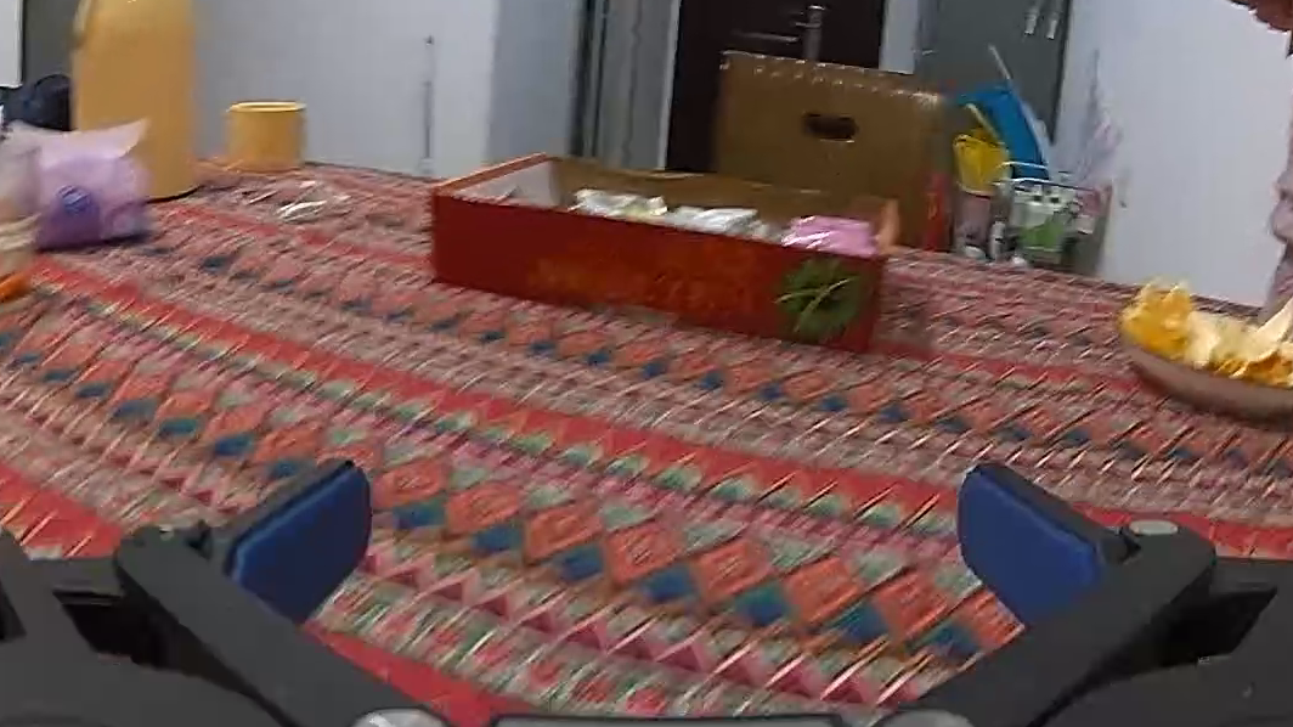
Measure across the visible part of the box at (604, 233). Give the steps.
Physical span ≈ 32.0 cm
Opposite edges: (433, 206), (882, 277)
Apparent span = √((882 − 433)² + (277 − 206)²) = 455 px
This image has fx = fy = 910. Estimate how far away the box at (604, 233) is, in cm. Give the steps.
Depth = focal length × physical span ÷ apparent span = 910 × 32.0 ÷ 455 = 64.0 cm
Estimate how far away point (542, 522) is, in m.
0.359
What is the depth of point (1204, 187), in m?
1.377
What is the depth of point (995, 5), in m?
3.066
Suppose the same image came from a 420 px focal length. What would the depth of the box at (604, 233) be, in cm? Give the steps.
Depth = focal length × physical span ÷ apparent span = 420 × 32.0 ÷ 455 = 29.5 cm
